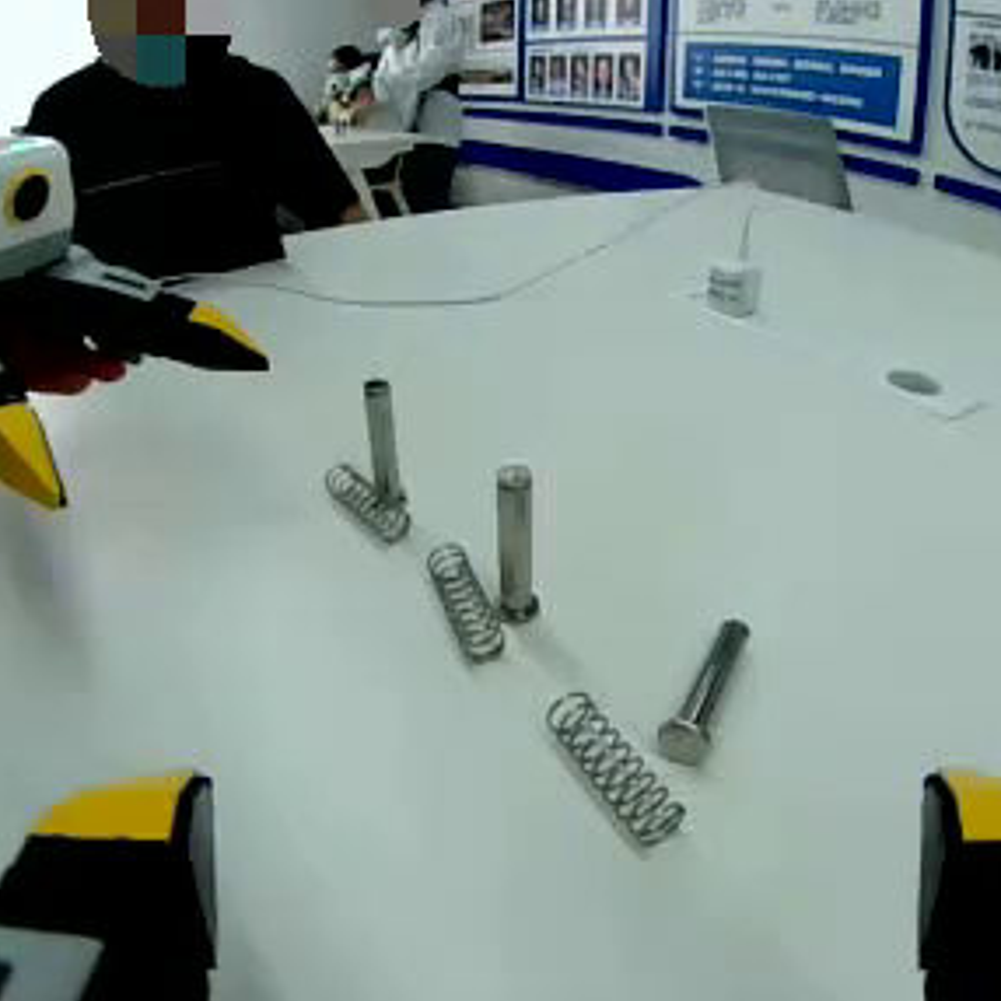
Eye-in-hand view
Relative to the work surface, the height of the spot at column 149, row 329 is 79 millimetres.
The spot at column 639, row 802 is 0 millimetres above the work surface.
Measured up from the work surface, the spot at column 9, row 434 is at 78 millimetres.
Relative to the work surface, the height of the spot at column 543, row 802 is 0 millimetres.
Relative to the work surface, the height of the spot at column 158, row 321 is 82 millimetres.
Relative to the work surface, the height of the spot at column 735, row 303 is 15 millimetres.
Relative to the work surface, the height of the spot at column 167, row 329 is 77 millimetres.
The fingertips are 64 millimetres off the work surface.
